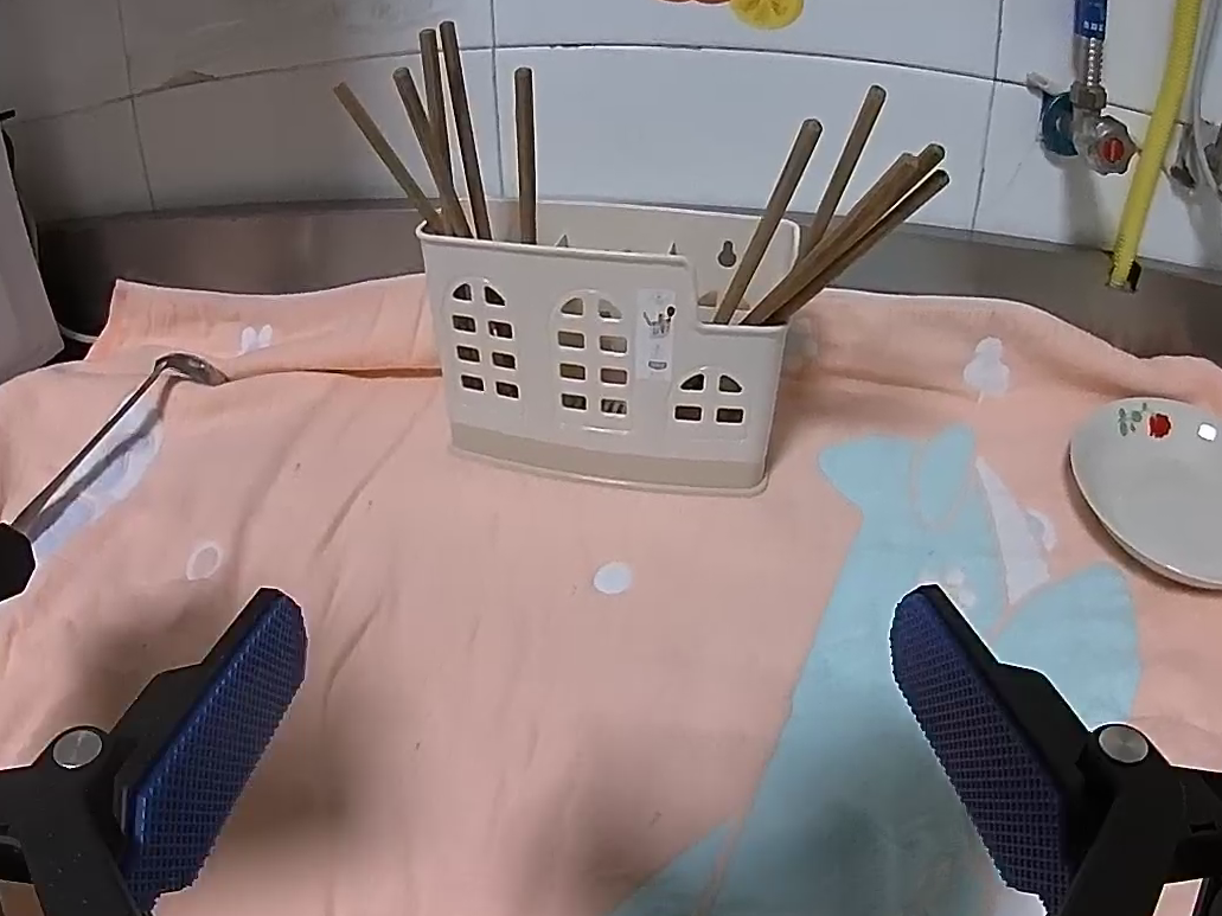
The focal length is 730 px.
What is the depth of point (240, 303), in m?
0.545
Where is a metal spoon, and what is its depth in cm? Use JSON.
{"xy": [183, 367], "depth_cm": 47.0}
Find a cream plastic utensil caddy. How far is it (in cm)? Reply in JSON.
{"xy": [584, 357], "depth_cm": 37.6}
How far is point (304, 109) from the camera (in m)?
0.482
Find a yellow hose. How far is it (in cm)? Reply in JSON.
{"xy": [1158, 148], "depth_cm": 36.6}
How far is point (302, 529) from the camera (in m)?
0.380
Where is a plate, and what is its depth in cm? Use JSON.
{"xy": [1197, 501], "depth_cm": 35.0}
